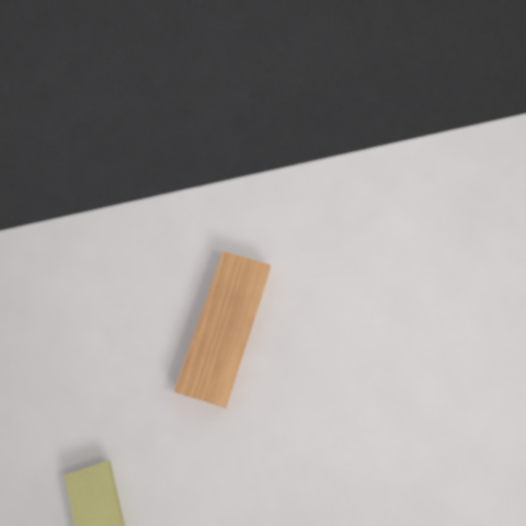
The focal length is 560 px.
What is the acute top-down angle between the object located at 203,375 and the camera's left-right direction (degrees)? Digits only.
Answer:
73
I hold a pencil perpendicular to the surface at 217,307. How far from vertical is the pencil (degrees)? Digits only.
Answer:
0
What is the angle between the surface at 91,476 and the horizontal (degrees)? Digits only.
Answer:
0
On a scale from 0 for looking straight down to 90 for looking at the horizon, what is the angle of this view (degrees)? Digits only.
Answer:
18
